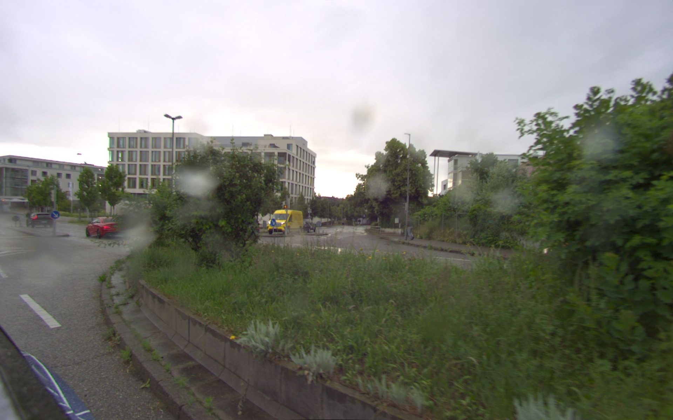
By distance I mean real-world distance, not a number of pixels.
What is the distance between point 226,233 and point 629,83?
5.37m

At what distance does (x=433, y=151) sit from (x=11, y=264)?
6833 cm

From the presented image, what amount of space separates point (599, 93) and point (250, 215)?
460 centimetres

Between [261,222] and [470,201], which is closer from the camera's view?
[261,222]

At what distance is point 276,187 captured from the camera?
19.4 feet

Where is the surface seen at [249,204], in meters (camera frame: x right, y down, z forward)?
(-1.32, -0.06, 5.64)

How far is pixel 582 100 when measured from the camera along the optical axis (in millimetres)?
2969

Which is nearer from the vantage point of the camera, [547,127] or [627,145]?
[627,145]

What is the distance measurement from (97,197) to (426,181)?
47442 mm

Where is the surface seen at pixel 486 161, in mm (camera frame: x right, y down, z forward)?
(26970, -7912, 60687)

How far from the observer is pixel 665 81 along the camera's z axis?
2751 mm

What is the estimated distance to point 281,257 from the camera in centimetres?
655

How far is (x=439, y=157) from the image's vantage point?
77.1m

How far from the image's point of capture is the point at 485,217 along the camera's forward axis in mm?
17583

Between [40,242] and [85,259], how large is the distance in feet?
42.0

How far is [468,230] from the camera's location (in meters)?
19.6

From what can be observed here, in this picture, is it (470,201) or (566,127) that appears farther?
(470,201)

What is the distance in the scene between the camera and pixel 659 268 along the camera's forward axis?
91.3 inches

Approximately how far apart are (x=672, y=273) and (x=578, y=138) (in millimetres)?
1250

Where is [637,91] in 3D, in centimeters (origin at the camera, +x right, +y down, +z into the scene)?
(269, -101, 307)

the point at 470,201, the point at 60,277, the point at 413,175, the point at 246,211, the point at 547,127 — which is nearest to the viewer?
the point at 547,127

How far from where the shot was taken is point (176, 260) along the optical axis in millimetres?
6654

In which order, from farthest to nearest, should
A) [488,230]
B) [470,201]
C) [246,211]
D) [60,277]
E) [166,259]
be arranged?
[470,201] → [488,230] → [60,277] → [166,259] → [246,211]
